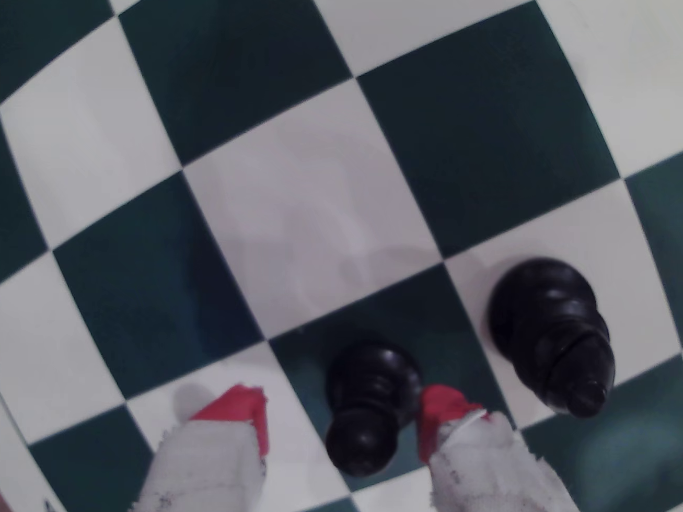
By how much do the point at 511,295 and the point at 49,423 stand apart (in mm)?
108

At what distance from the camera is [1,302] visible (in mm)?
130

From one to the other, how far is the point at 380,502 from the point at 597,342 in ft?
0.21

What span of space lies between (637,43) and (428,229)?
0.177ft

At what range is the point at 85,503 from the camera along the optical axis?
13.7 cm

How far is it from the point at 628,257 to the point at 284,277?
0.211 ft

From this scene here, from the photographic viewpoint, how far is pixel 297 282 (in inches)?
4.69

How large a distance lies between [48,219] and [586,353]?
107 mm

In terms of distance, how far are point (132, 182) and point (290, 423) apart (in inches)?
2.24

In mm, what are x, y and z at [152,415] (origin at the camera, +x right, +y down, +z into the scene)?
(-41, 34, 129)

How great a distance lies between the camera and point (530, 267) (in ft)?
0.36

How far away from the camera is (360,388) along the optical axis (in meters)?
0.10

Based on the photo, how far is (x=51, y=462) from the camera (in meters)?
0.14

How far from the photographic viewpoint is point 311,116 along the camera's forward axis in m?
0.11

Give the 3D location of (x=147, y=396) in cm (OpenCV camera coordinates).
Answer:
(-4.1, 2.9, 12.8)

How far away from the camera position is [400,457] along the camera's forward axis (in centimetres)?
12.3

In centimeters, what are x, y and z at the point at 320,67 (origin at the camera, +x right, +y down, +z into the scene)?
(-0.4, -3.4, 11.2)

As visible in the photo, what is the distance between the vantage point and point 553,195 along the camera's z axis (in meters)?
0.11
